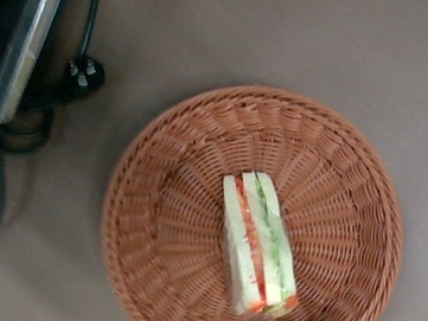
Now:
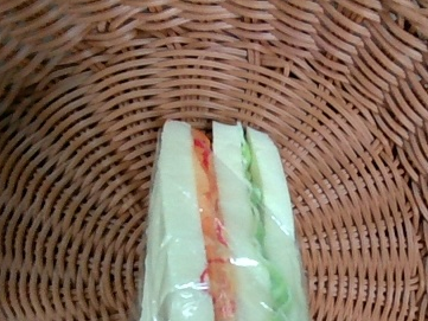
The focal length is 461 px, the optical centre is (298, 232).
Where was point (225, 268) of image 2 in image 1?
[253, 232]
